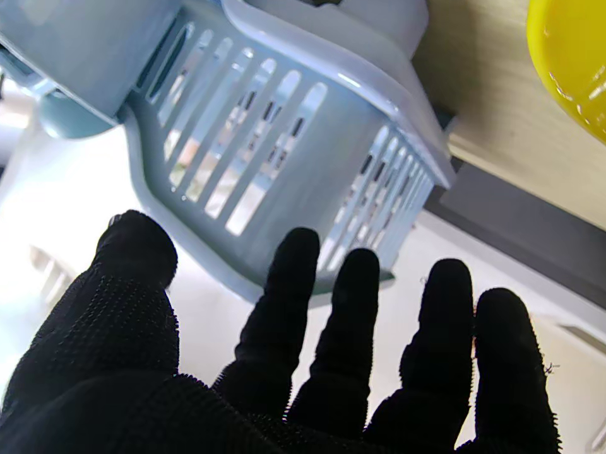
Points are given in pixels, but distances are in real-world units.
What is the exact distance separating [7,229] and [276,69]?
3.955ft

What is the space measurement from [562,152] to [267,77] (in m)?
0.252

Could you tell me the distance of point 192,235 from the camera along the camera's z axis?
206 mm

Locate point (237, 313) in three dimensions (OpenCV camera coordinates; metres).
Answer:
(-0.138, 0.183, 0.738)

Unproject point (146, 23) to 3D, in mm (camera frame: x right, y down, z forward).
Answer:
(-104, -136, 236)

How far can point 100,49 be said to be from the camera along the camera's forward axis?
0.713ft

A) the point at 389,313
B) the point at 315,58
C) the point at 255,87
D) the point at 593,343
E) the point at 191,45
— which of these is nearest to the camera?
the point at 315,58

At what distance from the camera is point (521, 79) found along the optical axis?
216 mm

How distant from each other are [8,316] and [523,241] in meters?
1.334

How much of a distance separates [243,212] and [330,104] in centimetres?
7.9

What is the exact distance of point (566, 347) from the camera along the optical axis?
0.448 meters

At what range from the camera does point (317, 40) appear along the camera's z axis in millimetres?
183

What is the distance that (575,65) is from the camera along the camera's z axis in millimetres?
99

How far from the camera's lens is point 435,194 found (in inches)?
22.96

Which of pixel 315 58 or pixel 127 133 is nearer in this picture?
pixel 315 58

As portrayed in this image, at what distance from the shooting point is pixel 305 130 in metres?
0.196

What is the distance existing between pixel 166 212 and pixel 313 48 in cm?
12.9

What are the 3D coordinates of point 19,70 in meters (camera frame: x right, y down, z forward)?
(-0.271, -0.149, 0.339)

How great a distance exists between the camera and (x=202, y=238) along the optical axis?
0.208m

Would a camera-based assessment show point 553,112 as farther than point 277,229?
Yes

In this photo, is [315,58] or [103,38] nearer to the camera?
[315,58]

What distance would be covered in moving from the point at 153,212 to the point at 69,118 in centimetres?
18.0

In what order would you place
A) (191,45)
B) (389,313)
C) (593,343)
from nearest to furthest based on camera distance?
(191,45), (593,343), (389,313)
